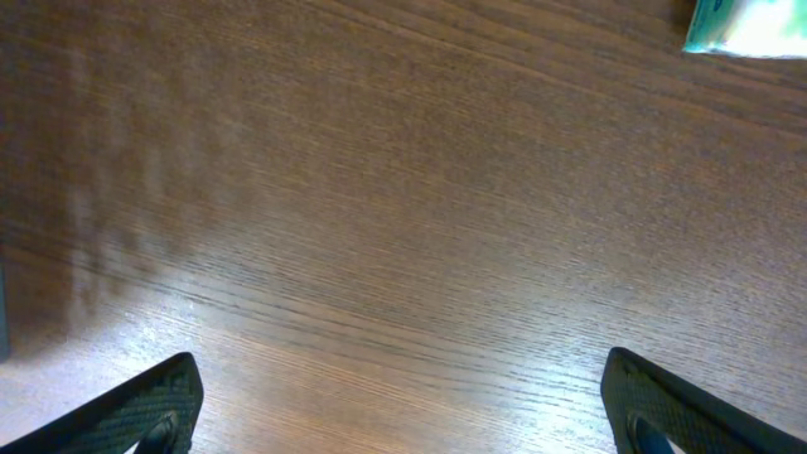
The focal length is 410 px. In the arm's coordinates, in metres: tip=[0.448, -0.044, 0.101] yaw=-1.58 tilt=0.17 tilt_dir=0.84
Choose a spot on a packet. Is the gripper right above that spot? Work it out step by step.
Packet: at (740, 27)
Spot straight below the gripper: (431, 223)
Gap right in the image: about 0.095 m
Gap up in the image: about 0.081 m
Image right, in the arm's axes = (cos(yaw), sin(yaw)) = (cos(-1.58), sin(-1.58)) = (-0.009, -1.000)
Image up, in the arm's axes = (-sin(yaw), cos(yaw)) = (1.000, -0.009)
Move = gap right * image right + gap up * image up = 0.095 * (-0.009, -1.000) + 0.081 * (1.000, -0.009) = (0.080, -0.096) m
New position = tip + move = (0.448, -0.044) + (0.080, -0.096) = (0.528, -0.140) m
Length of the move = sqrt(0.080^2 + (-0.096)^2) = 0.125 m
Lined up (within 0.02 m)? 0.125 >= 0.02, so no
